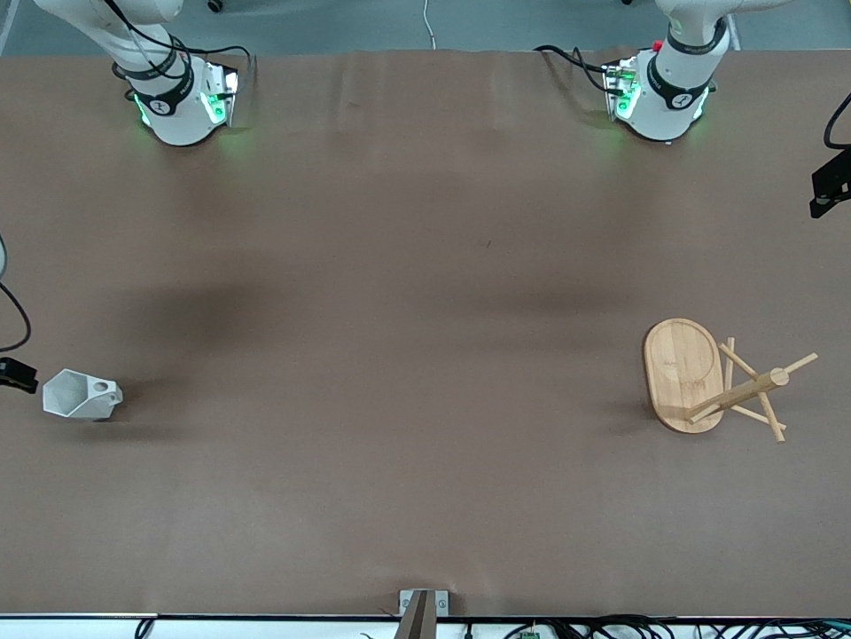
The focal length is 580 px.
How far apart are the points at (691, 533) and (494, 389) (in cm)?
41.5
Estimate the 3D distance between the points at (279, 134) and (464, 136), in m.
0.416
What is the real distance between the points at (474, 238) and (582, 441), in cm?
45.7
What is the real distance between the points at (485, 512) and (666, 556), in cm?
31.1
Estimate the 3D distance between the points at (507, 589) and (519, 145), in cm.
89.9
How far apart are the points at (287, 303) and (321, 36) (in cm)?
178.0
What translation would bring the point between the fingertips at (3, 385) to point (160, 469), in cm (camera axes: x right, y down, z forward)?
17.5, 17.1, 15.4
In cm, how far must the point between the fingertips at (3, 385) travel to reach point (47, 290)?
34.8
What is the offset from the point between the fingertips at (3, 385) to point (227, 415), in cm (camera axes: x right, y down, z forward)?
28.7, 7.8, 18.6
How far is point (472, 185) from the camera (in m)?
1.245
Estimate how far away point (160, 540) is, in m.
1.010
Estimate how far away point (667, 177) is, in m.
1.249
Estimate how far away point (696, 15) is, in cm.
98.0
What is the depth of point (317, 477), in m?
1.047
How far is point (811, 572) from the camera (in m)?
0.969
